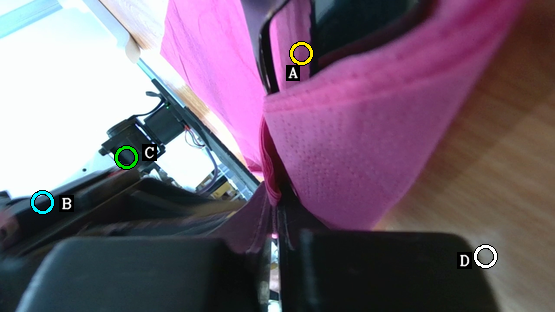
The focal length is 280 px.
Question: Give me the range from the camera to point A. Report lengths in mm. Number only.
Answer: 62

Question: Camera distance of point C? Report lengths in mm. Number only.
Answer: 477

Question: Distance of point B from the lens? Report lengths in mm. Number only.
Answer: 146

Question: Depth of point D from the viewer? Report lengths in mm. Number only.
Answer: 32

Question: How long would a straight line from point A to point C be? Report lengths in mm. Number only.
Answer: 490

